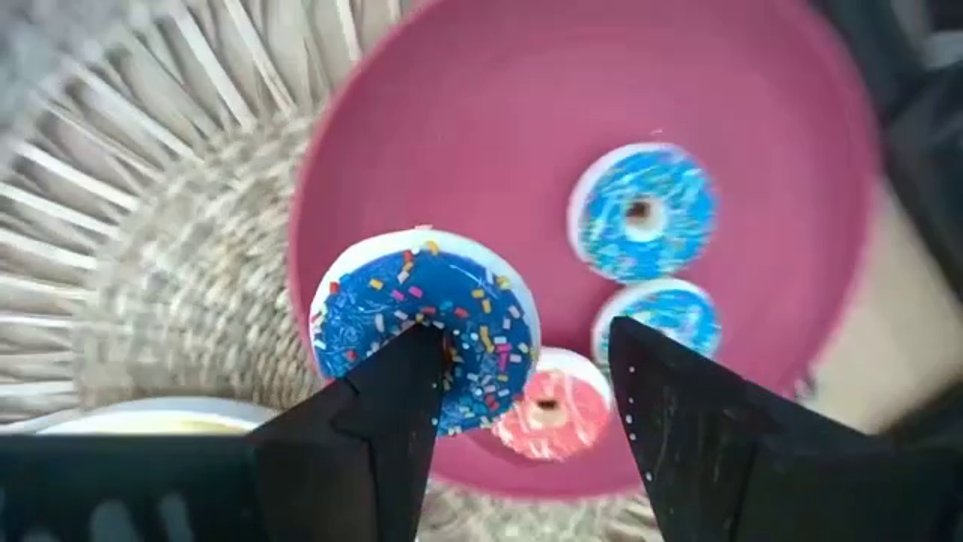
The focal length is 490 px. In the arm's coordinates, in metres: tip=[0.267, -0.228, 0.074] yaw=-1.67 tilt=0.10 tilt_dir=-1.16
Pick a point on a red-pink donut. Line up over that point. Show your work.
Red-pink donut: pixel (549, 428)
Where the gripper would land: (526, 352)
Error right in the picture ≈ 0.023 m
Error up in the picture ≈ -0.066 m
Picture right, in the arm's axes = (cos(yaw), sin(yaw)) = (cos(-1.67), sin(-1.67)) = (-0.099, -0.995)
Picture up, in the arm's axes = (-sin(yaw), cos(yaw)) = (0.995, -0.099)
Move = error right * picture right + error up * picture up = 0.023 * (-0.099, -0.995) + (-0.066) * (0.995, -0.099) = (-0.068, -0.016) m
Goal = tip + move = (0.267, -0.228) + (-0.068, -0.016) = (0.199, -0.244) m
Distance to move = sqrt((-0.068)^2 + (-0.016)^2) = 0.070 m
Lined up to begin with (within 0.02 m)? 0.070 >= 0.02, so no
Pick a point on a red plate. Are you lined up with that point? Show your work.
Red plate: pixel (509, 85)
Where the gripper would land: (526, 352)
Error right in the picture ≈ 0.004 m
Error up in the picture ≈ 0.060 m
Picture right, in the arm's axes = (cos(yaw), sin(yaw)) = (cos(-1.67), sin(-1.67)) = (-0.099, -0.995)
Picture up, in the arm's axes = (-sin(yaw), cos(yaw)) = (0.995, -0.099)
Move = error right * picture right + error up * picture up = 0.004 * (-0.099, -0.995) + 0.060 * (0.995, -0.099) = (0.059, -0.010) m
Goal = tip + move = (0.267, -0.228) + (0.059, -0.010) = (0.326, -0.238) m
Distance to move = sqrt(0.059^2 + (-0.010)^2) = 0.060 m
Lined up (within 0.02 m)? 0.060 >= 0.02, so no
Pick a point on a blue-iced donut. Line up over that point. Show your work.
Blue-iced donut: pixel (643, 200)
Where the gripper would land: (526, 352)
Error right in the picture ≈ 0.049 m
Error up in the picture ≈ 0.023 m
Picture right, in the arm's axes = (cos(yaw), sin(yaw)) = (cos(-1.67), sin(-1.67)) = (-0.099, -0.995)
Picture up, in the arm's axes = (-sin(yaw), cos(yaw)) = (0.995, -0.099)
Move = error right * picture right + error up * picture up = 0.049 * (-0.099, -0.995) + 0.023 * (0.995, -0.099) = (0.018, -0.051) m
Goal = tip + move = (0.267, -0.228) + (0.018, -0.051) = (0.285, -0.279) m
Distance to move = sqrt(0.018^2 + (-0.051)^2) = 0.054 m
Lined up to begin with (within 0.02 m)? 0.054 >= 0.02, so no
